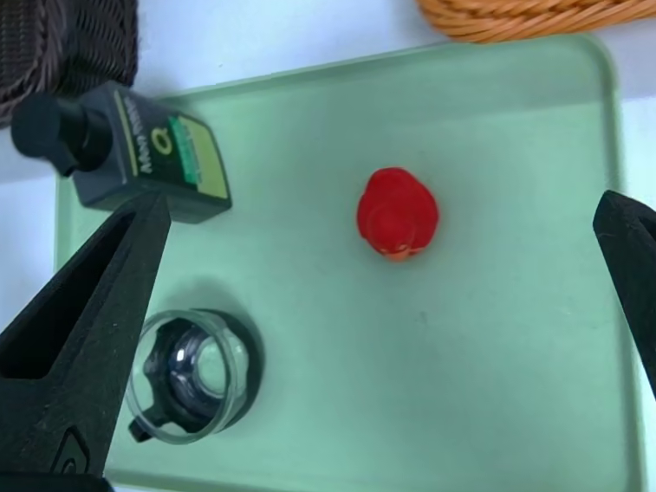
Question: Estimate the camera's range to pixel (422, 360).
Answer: 32.6 cm.

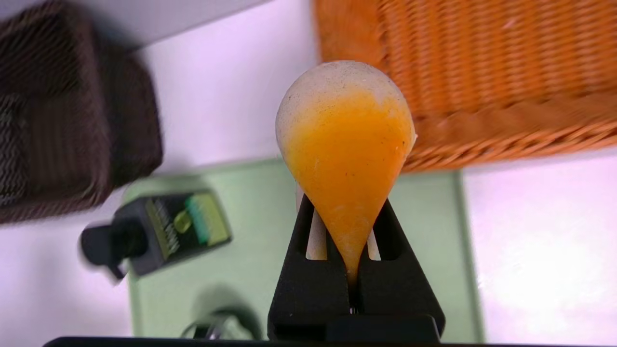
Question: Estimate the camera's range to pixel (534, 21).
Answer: 24.9 cm.

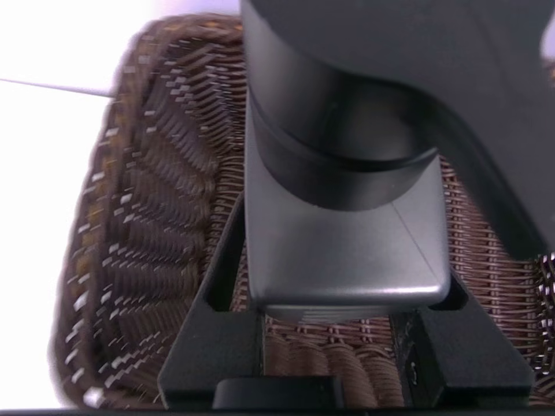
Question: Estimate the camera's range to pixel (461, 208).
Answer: 26.6 cm.

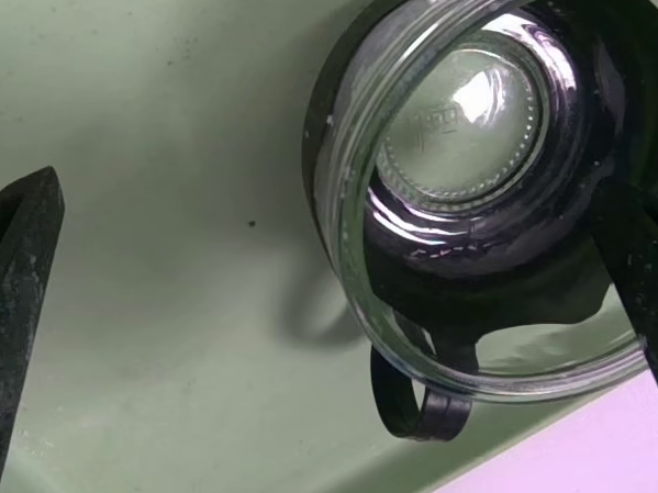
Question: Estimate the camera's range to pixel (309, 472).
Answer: 19.4 cm.

